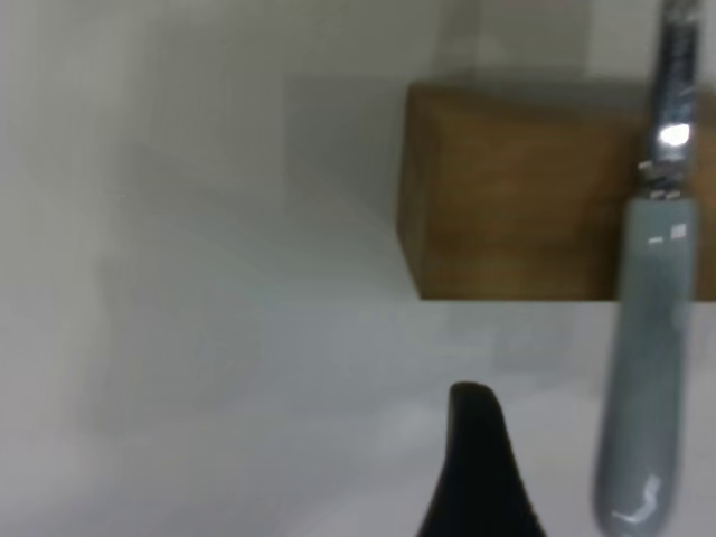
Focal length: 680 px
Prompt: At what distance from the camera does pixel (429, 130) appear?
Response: 11.6 centimeters, roughly.

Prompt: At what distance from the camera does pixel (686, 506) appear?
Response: 18.9 centimeters, roughly.

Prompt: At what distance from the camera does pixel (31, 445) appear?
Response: 16.2 centimeters, roughly.

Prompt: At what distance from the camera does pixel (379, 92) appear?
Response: 13.5 centimeters, roughly.

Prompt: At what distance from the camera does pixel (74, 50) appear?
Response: 12.7 centimeters, roughly.

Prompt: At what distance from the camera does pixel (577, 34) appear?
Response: 13.4 centimeters, roughly.

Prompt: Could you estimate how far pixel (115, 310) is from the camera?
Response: Estimated at 14.9 centimeters.

